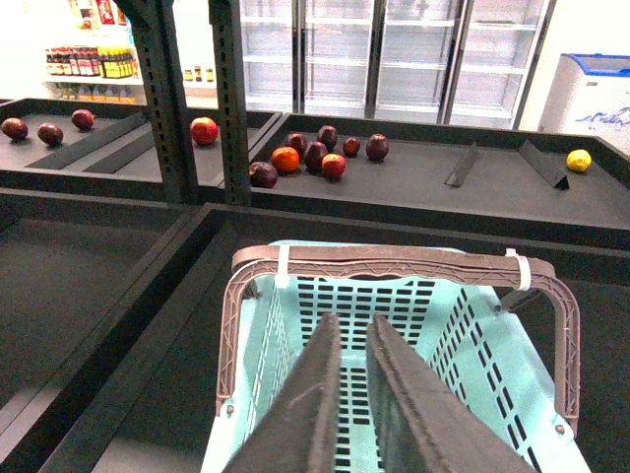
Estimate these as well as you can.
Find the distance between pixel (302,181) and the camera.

Around 119.3 centimeters.

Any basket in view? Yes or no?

Yes.

